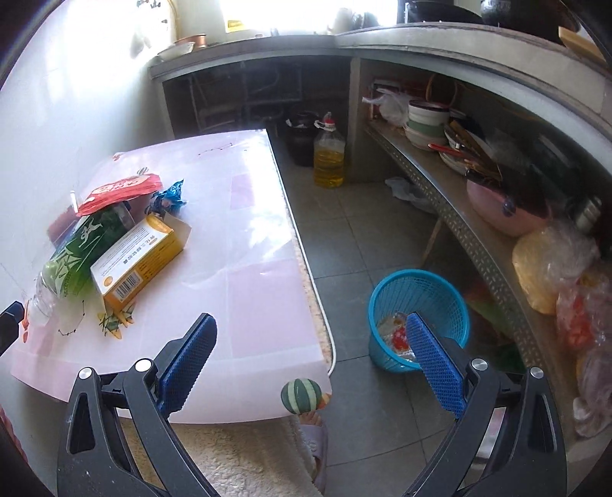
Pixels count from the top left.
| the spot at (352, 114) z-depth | 95.8 cm |
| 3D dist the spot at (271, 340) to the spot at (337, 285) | 60.5 cm |
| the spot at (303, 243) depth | 90.7 cm |
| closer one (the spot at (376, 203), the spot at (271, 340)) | the spot at (271, 340) |
